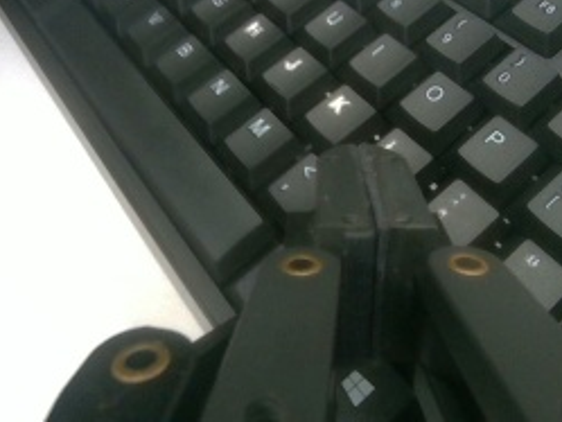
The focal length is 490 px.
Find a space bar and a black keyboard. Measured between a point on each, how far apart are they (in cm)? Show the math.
Space bar: pixel (224, 231), depth ≈ 11.2 cm
Black keyboard: pixel (258, 21), depth ≈ 14.0 cm
Offset in the image plane ≈ 5.6 cm
Depth offset = 14.0 − 11.2 = 2.8 cm
Straight-line distance = √(offset in the image plane² + depth offset²) = √(5.6² + 2.8²) = 6.3 cm
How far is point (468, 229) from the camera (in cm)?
10.2
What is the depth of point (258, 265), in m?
0.11
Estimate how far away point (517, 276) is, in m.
0.10
